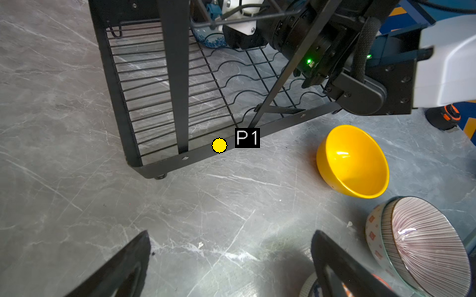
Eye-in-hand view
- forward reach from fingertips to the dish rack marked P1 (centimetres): 14.1
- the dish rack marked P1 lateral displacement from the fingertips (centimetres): 1.5 left
